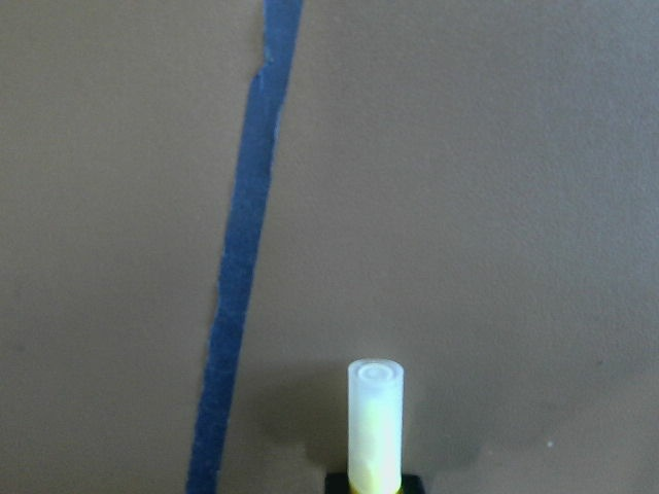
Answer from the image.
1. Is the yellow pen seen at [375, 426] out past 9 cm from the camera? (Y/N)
Y
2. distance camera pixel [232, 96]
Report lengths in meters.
About 0.128 m from the camera.
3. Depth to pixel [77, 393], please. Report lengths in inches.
I'd say 5.9 in.
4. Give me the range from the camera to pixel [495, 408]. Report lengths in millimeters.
About 145 mm.
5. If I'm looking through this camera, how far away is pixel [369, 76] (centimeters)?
12.5 cm, roughly.
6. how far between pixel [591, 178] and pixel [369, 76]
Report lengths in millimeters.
Around 66 mm.
